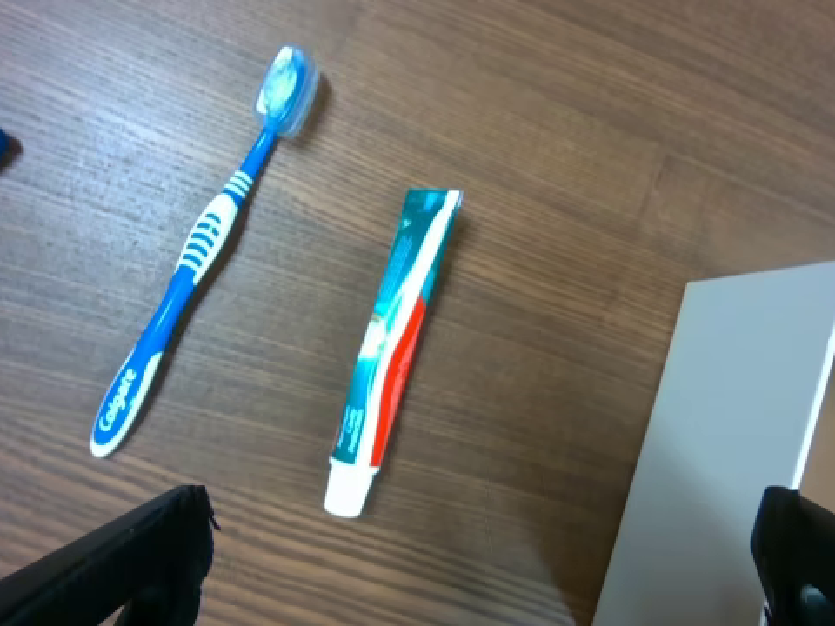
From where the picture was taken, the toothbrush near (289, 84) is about 22.7 centimeters away.
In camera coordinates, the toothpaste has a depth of 23.3 centimeters.
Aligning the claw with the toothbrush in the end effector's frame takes 7.9 centimeters left and 5.6 centimeters up.
